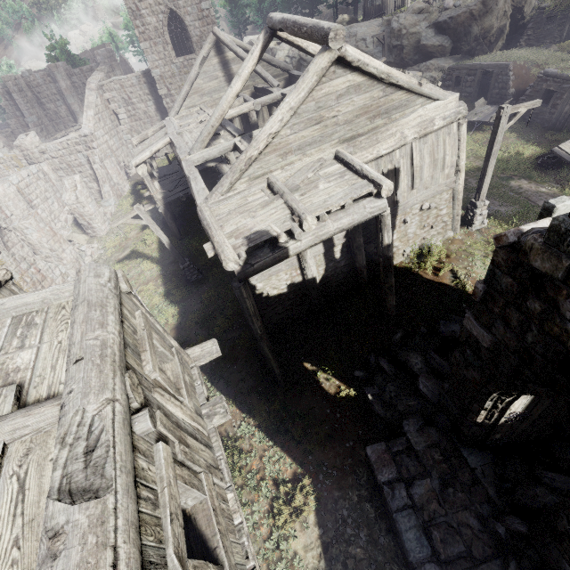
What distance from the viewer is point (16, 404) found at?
283 centimetres

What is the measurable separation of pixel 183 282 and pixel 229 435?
29.0 feet

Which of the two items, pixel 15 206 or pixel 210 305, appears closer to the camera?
pixel 210 305

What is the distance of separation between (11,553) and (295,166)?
8757 millimetres

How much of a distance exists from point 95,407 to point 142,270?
667 inches

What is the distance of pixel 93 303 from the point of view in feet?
11.6

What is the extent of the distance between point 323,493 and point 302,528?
990 millimetres

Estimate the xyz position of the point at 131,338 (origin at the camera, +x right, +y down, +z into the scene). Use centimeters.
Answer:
(-215, 76, 400)

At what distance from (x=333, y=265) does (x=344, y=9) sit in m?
80.3

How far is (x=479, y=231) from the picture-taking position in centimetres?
1281

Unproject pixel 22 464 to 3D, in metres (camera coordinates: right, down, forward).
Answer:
(-2.23, 1.53, 2.43)

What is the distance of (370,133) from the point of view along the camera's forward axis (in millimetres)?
8891

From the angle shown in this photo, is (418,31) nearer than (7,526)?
No

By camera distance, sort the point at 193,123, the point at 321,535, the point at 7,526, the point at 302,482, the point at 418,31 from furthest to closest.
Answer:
the point at 418,31
the point at 193,123
the point at 302,482
the point at 321,535
the point at 7,526

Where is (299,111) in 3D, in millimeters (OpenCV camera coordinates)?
(394, -4649, 7648)

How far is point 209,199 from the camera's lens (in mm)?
8180

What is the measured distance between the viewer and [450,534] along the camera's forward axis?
20.2 ft

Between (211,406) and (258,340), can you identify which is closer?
(211,406)

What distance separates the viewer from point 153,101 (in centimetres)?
2550

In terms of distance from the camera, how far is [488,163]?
1127 cm

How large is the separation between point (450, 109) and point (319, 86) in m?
5.01

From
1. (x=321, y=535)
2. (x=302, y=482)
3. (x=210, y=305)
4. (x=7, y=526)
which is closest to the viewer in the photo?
(x=7, y=526)

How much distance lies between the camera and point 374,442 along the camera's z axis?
854 centimetres
